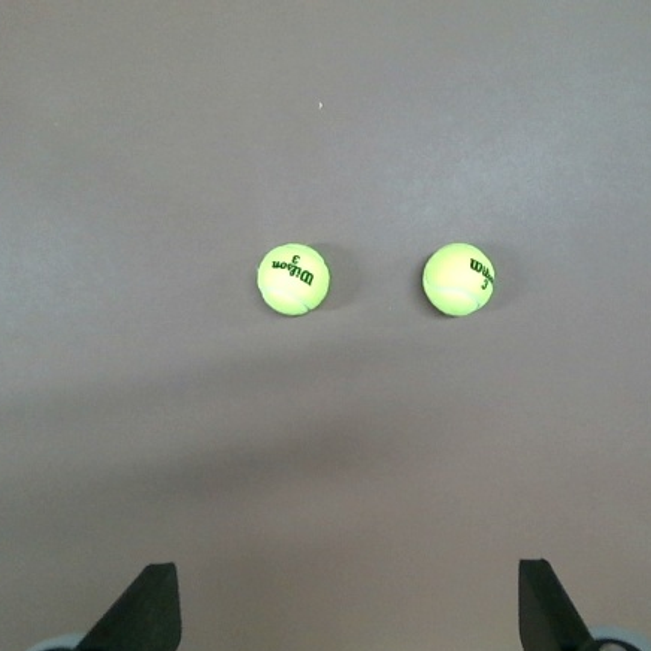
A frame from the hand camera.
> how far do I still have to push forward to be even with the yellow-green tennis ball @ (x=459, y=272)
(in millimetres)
Still 377 millimetres.
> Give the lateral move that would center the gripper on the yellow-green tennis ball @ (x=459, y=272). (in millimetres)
It's 80 millimetres to the right.
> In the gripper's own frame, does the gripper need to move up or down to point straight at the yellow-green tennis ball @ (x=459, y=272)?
It's up in the gripper's frame.
